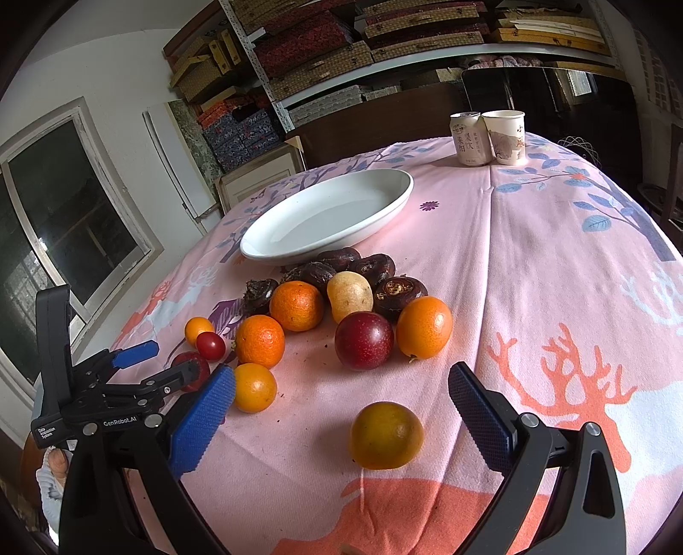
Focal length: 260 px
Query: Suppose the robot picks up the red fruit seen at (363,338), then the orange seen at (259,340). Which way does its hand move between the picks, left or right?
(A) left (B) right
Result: (A)
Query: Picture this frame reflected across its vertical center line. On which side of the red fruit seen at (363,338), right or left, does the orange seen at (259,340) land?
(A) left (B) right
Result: (B)
